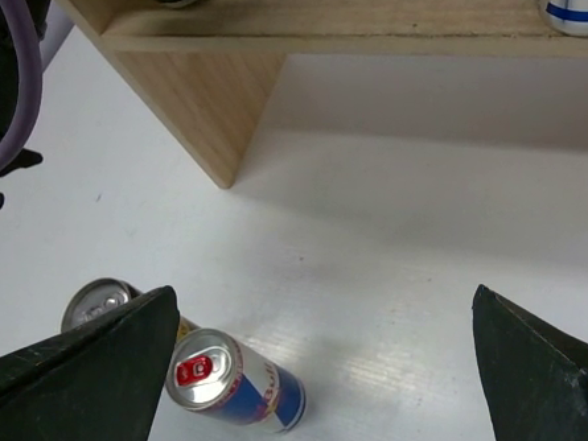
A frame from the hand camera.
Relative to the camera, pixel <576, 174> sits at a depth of 437mm.
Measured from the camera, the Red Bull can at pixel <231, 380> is 320mm away.
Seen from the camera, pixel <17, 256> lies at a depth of 630mm.
